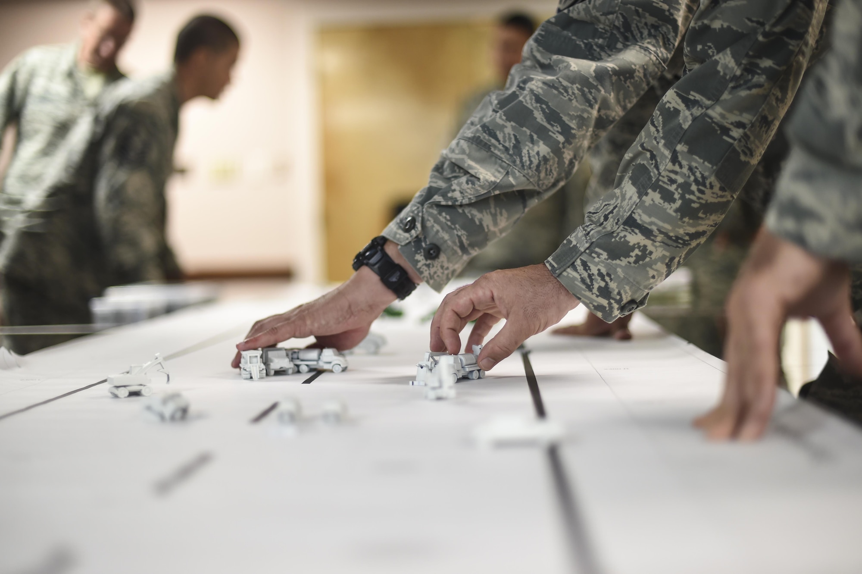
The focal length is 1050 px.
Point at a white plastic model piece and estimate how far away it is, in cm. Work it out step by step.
Pixel: (518, 432)
Opposite edges: (473, 434), (564, 431)
Size in pixels = √((564 − 473)² + (434 − 431)²) = 91 px
Real size ≈ 8.2 cm
Depth = focal length × real size ÷ size in pixels = 1050 × 8.2 ÷ 91 = 94.6 cm
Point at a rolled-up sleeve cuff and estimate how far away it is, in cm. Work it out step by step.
Pixel: (597, 284)
Opposite edges: (550, 257), (638, 308)
Size in pixels = √((638 − 550)² + (308 − 257)²) = 102 px
Real size ≈ 11.9 cm
Depth = focal length × real size ÷ size in pixels = 1050 × 11.9 ÷ 102 = 122.5 cm
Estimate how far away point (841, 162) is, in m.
0.893
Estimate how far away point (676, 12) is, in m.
1.370
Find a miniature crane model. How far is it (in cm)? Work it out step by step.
Pixel: (288, 361)
Opposite edges: (239, 364), (346, 359)
Size in pixels = √((346 − 239)² + (364 − 359)²) = 107 px
Real size ≈ 12.9 cm
Depth = focal length × real size ÷ size in pixels = 1050 × 12.9 ÷ 107 = 126.6 cm
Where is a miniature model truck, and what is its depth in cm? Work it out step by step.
Pixel: (446, 372)
Opposite edges: (410, 384), (481, 351)
Size in pixels = √((481 − 410)² + (384 − 351)²) = 78 px
Real size ≈ 8.6 cm
Depth = focal length × real size ÷ size in pixels = 1050 × 8.6 ÷ 78 = 115.8 cm
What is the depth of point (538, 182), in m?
1.372
